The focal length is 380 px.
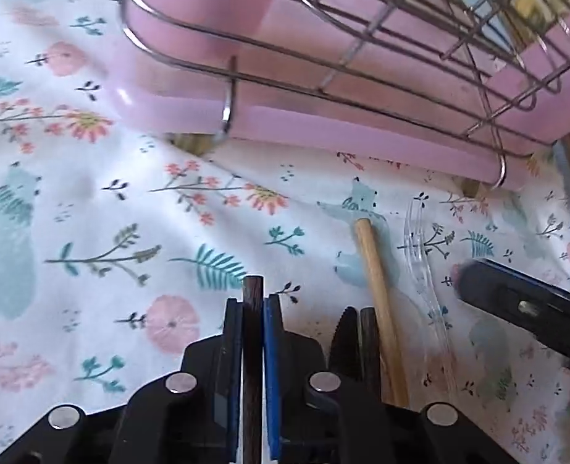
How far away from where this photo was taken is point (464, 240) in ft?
0.710

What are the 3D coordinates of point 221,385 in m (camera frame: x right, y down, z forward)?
(-0.014, 0.034, 0.080)

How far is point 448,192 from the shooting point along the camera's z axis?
22.3 centimetres

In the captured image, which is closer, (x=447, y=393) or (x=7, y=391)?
(x=7, y=391)

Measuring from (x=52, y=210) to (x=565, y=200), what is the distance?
381mm

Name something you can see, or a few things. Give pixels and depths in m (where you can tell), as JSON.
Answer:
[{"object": "wire rack", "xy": [435, 7]}, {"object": "light wooden chopstick", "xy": [381, 285], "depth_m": 0.166}, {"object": "clear plastic fork", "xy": [421, 261]}, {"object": "floral cloth", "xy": [4, 236], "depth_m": 0.118}, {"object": "pink drip tray", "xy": [374, 132], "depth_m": 0.169}, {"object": "black serrated knife", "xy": [341, 335], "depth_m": 0.161}]

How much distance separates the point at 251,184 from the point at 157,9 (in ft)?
0.277

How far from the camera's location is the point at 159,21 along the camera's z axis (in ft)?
0.372

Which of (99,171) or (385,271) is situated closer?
(99,171)

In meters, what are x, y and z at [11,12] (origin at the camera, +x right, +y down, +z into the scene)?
(-0.142, -0.115, 0.136)

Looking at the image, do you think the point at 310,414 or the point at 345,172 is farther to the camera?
the point at 345,172

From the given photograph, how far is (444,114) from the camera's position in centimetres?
18.9

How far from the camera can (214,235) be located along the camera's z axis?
0.153m

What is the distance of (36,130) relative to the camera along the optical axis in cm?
13.3

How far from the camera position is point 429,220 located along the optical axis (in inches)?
8.20

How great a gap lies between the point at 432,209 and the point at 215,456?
0.609 ft

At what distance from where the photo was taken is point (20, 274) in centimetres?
11.7

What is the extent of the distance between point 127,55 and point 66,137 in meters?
0.044
